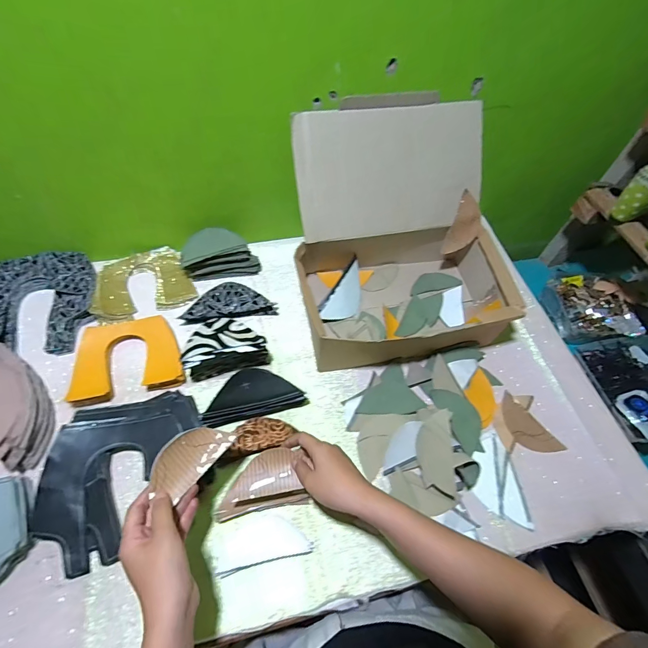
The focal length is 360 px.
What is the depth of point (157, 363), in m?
0.56
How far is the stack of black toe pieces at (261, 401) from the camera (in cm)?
55.3
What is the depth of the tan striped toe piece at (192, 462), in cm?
41.1
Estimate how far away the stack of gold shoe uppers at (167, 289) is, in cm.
65.0
